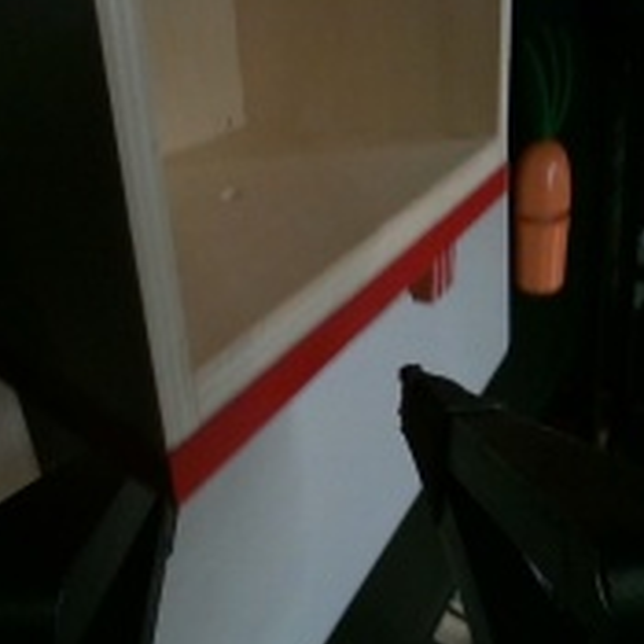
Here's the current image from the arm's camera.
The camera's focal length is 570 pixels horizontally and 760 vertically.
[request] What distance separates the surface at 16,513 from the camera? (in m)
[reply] Approximately 0.084 meters.
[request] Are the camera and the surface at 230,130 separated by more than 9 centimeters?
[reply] Yes.
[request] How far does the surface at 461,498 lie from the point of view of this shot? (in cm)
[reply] Approximately 12.5 centimeters.
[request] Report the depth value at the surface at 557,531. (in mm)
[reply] Approximately 84 millimeters.
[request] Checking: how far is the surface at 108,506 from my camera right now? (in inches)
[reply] Approximately 3.4 inches.
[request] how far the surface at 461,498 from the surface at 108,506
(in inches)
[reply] Approximately 2.9 inches.
